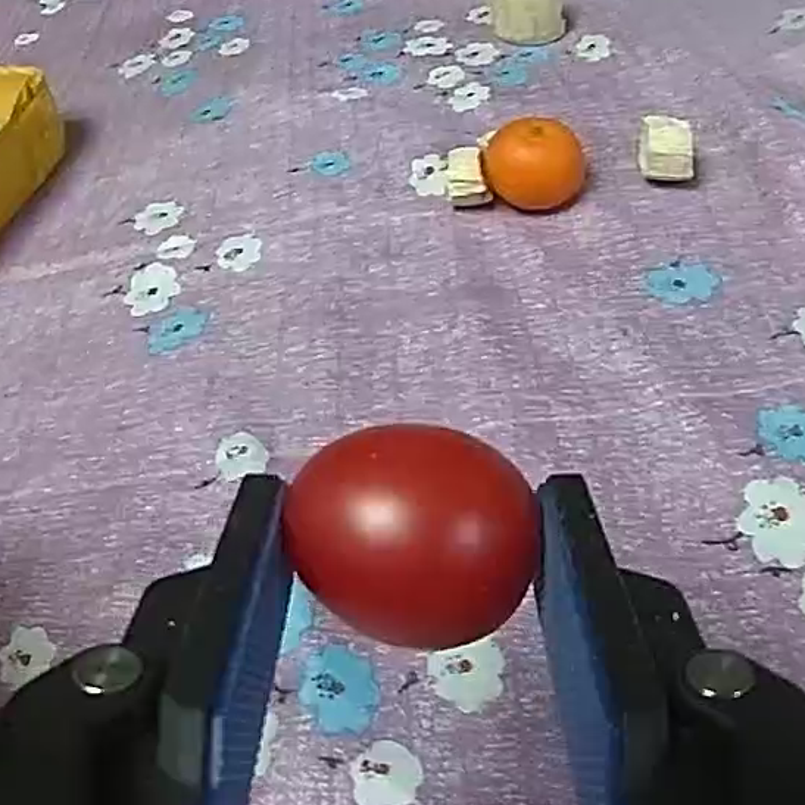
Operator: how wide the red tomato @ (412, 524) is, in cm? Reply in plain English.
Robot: The physical width of the red tomato @ (412, 524) comes out to 2.9 centimeters.
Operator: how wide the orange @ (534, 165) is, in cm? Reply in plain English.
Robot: The physical width of the orange @ (534, 165) comes out to 3.6 centimeters.
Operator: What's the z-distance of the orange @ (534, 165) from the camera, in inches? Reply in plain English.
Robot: The orange @ (534, 165) sits 11.8 inches from the camera.
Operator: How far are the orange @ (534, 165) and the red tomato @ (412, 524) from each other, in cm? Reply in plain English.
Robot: The segment joining the orange @ (534, 165) and the red tomato @ (412, 524) has a length of 21.7 centimeters.
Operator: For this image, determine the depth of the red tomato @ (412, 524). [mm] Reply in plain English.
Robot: Measured from the camera, the red tomato @ (412, 524) is 97 millimeters away.
